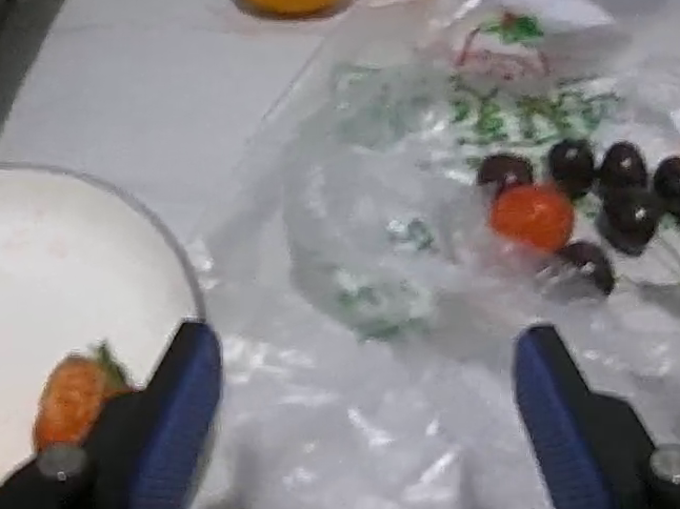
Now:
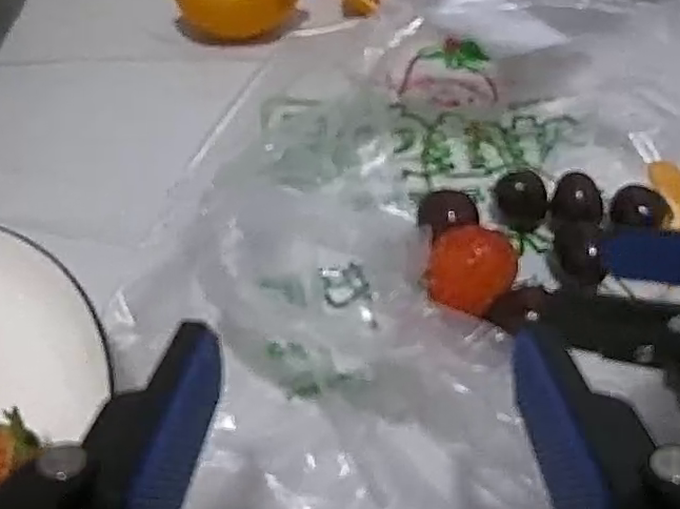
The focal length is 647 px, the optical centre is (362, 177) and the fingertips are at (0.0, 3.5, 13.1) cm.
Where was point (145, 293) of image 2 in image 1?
[221, 241]
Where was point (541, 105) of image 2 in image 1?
[587, 83]
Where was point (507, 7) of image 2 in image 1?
out of view
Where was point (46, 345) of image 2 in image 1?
[129, 286]
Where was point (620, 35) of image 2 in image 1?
[662, 17]
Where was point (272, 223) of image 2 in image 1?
[342, 178]
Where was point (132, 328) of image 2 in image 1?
[210, 273]
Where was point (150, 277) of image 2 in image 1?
[224, 226]
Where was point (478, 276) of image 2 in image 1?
[539, 230]
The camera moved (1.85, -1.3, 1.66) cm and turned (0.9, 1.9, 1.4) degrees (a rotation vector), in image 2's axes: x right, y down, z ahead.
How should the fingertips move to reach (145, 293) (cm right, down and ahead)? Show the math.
Match in image 1: (221, 241)
Lens distortion: too large to triangulate
Depth ~ 21.9 cm
Right of the camera ~ -7.8 cm
Down from the camera ~ 4.2 cm
From the fingertips = (right, down, depth) - fingertips = (-7.8, 4.2, 21.9) - (0.0, 3.5, 13.1) = (-7.8, 0.7, 8.8) cm
Would closing now pinch that exact spot? no
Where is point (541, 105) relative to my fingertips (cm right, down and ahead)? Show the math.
Match in image 1: (587, 83)
Lens distortion: too large to triangulate
Depth ~ 33.6 cm
Right of the camera ~ 9.6 cm
Down from the camera ~ -3.8 cm
From the fingertips = (right, down, depth) - fingertips = (9.6, -3.8, 33.6) - (0.0, 3.5, 13.1) = (9.6, -7.3, 20.5) cm
Would closing now pinch that exact spot? no
